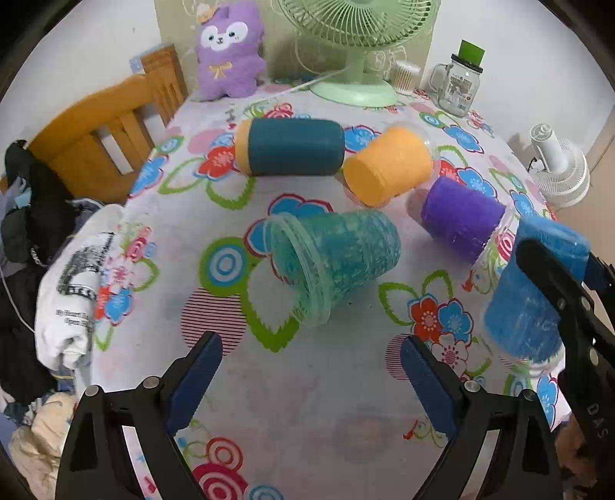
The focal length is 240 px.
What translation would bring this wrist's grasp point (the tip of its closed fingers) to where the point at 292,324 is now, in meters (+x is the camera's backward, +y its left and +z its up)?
(-0.049, 0.013, -0.009)

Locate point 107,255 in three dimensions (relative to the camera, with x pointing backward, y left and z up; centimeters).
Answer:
(-20.0, 23.5, 1.5)

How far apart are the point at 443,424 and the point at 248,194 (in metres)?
0.248

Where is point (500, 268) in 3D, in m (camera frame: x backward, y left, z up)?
(-0.204, -0.217, -0.001)

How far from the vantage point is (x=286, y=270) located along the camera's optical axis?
0.182 m

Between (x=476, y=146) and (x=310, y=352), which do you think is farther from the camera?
(x=476, y=146)

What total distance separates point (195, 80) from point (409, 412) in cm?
67.3

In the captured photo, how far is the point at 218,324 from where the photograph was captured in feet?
0.581

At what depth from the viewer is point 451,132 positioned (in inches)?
12.77

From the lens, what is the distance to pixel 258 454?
133mm

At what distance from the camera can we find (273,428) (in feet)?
0.469

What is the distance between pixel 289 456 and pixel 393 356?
0.369 feet

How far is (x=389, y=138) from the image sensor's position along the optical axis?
19.3cm

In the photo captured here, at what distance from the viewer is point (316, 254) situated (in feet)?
0.420

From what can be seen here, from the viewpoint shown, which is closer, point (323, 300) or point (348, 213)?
point (323, 300)

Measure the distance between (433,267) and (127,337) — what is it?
0.976 feet

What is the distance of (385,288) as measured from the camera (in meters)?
0.193

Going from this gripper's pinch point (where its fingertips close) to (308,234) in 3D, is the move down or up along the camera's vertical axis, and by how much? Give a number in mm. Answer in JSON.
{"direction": "up", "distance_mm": 54}

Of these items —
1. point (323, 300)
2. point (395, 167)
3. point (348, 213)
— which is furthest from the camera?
point (395, 167)

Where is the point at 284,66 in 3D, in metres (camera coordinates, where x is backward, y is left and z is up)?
(-0.381, 0.056, 0.447)

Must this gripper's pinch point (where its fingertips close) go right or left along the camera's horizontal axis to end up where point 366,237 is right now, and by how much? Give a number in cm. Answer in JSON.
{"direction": "right", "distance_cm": 3.6}

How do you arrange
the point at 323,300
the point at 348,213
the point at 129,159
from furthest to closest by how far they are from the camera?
the point at 129,159
the point at 348,213
the point at 323,300

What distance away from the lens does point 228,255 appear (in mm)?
204

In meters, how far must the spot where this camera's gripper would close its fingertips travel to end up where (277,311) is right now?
0.059

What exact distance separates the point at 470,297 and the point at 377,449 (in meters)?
0.161

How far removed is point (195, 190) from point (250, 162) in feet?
0.258
